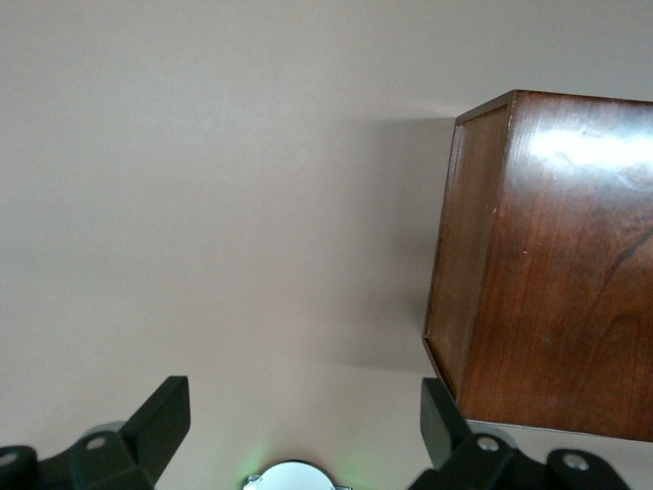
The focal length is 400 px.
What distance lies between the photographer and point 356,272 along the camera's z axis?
0.622 metres

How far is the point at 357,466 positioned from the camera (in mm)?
692

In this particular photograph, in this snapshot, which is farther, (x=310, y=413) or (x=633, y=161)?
(x=310, y=413)

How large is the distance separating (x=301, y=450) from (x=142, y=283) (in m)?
0.396

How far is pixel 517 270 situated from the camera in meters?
0.395

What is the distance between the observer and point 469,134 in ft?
1.651

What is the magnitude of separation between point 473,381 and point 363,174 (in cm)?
32.3

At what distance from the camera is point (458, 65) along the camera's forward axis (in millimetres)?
555

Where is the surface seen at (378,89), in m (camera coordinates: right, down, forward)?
(0.069, -0.230, 0.567)

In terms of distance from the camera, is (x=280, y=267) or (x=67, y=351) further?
(x=67, y=351)

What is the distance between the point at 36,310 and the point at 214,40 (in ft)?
1.741

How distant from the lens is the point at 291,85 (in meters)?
0.572

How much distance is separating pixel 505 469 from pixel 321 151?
534 mm

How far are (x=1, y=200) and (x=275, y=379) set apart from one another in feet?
1.726

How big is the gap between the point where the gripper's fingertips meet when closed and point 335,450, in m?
0.598

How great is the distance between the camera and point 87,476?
0.091 m

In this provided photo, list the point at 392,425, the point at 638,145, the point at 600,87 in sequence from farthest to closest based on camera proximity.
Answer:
the point at 392,425 → the point at 600,87 → the point at 638,145

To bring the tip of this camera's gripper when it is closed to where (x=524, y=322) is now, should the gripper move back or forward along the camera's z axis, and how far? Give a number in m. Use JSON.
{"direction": "forward", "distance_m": 0.241}

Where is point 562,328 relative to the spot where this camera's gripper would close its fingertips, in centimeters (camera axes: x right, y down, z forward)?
(25.0, 1.9, 24.0)

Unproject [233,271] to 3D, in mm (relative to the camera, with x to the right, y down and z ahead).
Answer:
(-154, 34, 632)

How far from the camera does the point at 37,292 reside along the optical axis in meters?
0.654

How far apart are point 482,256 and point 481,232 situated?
0.029 m

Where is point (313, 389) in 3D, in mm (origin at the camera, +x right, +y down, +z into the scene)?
(-27, 236, 666)

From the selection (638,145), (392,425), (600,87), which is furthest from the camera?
(392,425)

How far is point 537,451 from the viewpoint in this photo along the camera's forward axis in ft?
2.191

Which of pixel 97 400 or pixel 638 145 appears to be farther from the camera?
pixel 97 400

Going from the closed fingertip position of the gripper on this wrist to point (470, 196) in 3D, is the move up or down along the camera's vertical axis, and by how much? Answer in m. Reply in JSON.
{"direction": "up", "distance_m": 0.125}
